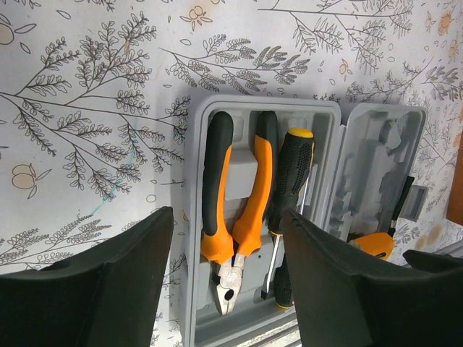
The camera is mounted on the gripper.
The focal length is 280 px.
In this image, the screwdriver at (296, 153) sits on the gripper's right.
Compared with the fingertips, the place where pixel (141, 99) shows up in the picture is higher.
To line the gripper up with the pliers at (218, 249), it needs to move 0.7 centimetres left.
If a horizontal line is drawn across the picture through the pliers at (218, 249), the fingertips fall above it.
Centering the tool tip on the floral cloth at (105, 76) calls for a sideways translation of 6.4 centimetres left.
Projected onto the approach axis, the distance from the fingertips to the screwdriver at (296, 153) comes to 5.5 centimetres.
